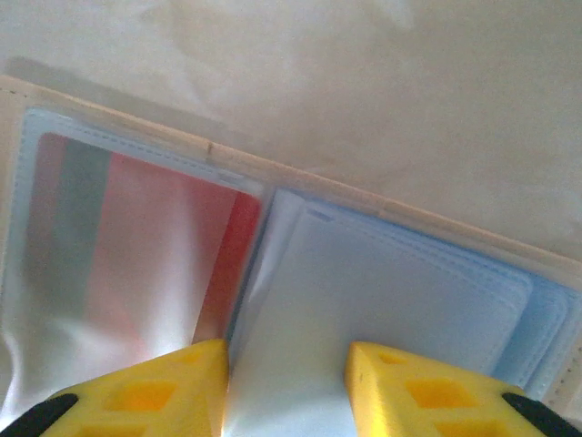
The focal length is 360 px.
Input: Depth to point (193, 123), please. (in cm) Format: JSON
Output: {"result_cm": 9.0}
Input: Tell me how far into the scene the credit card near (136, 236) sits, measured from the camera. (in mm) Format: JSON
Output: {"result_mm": 90}
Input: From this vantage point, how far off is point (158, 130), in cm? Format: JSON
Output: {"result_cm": 9.0}
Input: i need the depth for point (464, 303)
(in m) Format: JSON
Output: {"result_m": 0.086}
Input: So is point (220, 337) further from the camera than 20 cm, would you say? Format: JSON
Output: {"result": false}
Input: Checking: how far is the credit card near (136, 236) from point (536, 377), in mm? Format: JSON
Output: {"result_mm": 108}
